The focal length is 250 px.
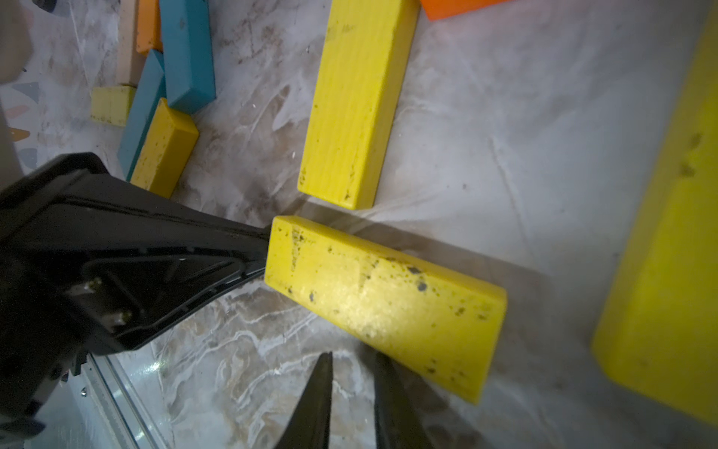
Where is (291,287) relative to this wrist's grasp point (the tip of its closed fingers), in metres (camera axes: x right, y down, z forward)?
(-0.025, -0.027, 0.005)

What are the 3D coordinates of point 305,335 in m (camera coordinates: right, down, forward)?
(-0.023, 0.049, 0.119)

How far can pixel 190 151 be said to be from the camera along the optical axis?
0.168 meters

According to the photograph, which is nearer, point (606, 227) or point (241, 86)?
point (606, 227)

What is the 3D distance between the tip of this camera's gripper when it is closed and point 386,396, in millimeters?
25

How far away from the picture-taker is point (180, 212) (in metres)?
0.107

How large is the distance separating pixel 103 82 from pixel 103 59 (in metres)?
0.021

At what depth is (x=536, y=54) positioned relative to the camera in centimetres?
7.1

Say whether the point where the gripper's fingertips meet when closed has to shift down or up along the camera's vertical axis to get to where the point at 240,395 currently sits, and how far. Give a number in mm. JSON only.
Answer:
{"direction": "down", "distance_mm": 43}

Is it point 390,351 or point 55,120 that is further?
point 55,120

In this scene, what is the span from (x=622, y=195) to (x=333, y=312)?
0.286ft

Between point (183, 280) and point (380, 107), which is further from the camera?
point (183, 280)

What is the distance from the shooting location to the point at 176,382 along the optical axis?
0.617 feet

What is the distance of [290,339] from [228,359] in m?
0.058

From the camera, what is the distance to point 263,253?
0.110 metres

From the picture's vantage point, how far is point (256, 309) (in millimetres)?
138

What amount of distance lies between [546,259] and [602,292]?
1.4cm

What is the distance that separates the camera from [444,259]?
0.279ft

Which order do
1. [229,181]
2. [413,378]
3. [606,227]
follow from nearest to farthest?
[606,227] → [413,378] → [229,181]

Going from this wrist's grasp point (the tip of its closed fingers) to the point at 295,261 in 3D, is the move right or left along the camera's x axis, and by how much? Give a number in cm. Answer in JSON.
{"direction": "left", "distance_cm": 2.3}

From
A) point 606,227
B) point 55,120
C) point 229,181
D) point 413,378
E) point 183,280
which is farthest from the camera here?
point 55,120

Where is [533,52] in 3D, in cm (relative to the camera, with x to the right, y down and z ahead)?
(5.1, -4.5, 7.1)

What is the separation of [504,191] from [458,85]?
0.116 ft

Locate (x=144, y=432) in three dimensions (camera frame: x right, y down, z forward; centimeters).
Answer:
(-18.5, 17.3, 22.2)

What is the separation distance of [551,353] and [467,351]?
0.97 inches

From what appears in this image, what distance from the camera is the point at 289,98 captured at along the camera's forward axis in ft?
0.398

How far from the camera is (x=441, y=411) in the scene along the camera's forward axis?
0.284ft
